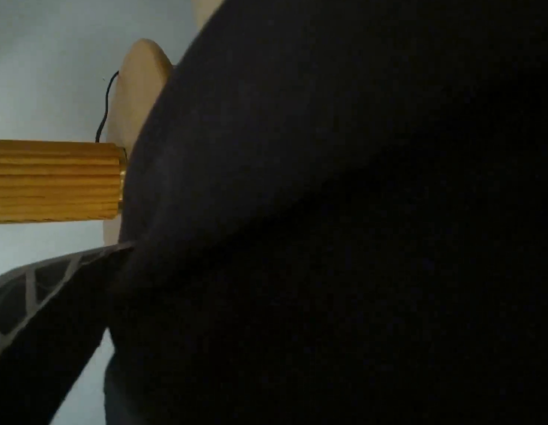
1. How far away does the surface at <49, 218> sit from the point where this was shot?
Approx. 47.7 cm.
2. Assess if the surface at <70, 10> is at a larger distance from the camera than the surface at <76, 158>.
Yes.
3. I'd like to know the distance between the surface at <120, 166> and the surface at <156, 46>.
Approx. 18.5 cm.
